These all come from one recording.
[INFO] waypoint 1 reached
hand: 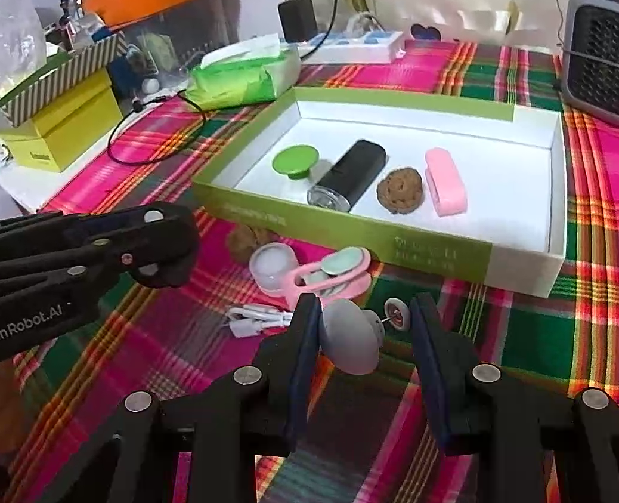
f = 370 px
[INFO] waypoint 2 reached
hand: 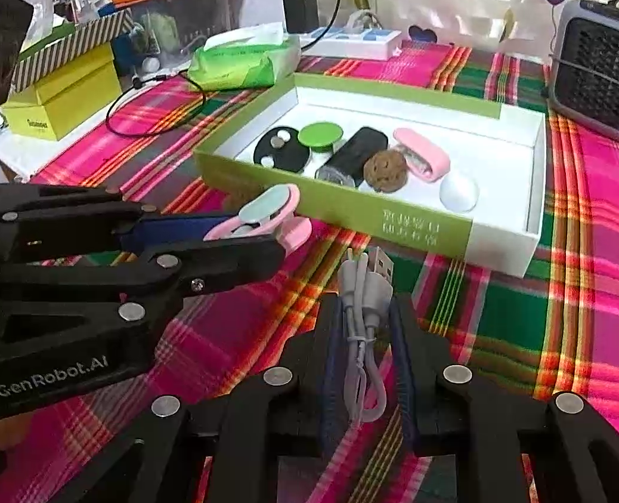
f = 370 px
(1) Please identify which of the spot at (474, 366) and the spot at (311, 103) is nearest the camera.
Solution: The spot at (474, 366) is closer.
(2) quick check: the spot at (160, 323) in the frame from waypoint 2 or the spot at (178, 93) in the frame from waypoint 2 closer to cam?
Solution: Closer: the spot at (160, 323) in the frame from waypoint 2
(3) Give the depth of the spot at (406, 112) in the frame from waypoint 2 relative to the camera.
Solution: 30.3 centimetres, roughly.
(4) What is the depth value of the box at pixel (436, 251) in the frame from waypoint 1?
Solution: Its depth is about 18.0 centimetres.
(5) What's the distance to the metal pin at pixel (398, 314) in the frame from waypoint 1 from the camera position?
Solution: I'd say 12.4 centimetres.
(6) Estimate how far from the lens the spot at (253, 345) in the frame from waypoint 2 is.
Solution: Roughly 18.7 centimetres from the viewpoint.
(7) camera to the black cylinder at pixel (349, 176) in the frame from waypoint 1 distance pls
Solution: 24.1 centimetres.
